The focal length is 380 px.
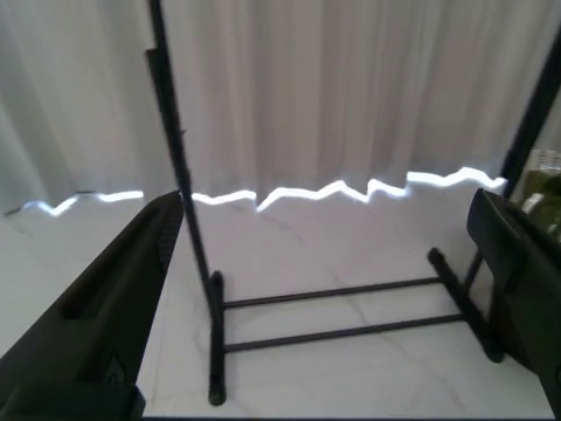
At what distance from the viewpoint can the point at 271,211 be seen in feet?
4.89

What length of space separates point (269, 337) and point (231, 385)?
0.531 feet

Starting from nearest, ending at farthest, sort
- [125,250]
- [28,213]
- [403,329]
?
[125,250]
[403,329]
[28,213]

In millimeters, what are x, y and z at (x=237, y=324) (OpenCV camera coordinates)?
(-118, 322, 1076)

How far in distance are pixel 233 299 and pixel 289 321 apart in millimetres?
186

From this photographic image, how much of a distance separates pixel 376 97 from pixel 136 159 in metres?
0.91

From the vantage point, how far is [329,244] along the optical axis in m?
1.33

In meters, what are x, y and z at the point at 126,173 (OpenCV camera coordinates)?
(-0.582, -0.140, 1.466)

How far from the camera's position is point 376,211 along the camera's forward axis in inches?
58.31

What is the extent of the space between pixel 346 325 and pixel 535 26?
4.021 feet

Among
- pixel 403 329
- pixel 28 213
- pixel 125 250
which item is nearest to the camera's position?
pixel 125 250

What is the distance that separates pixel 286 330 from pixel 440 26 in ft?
3.68

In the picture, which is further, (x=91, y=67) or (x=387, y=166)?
(x=387, y=166)

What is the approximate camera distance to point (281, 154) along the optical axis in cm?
149.3

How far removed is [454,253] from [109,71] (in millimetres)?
1283

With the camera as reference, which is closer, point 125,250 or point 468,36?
point 125,250

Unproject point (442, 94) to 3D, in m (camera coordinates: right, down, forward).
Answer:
(0.620, -0.445, 1.419)

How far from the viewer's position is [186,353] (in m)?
1.01

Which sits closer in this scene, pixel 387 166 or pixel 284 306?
pixel 284 306

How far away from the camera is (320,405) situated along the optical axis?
89.1cm

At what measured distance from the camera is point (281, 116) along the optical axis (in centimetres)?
139.9

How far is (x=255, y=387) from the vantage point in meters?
0.93

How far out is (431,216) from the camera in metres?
1.45
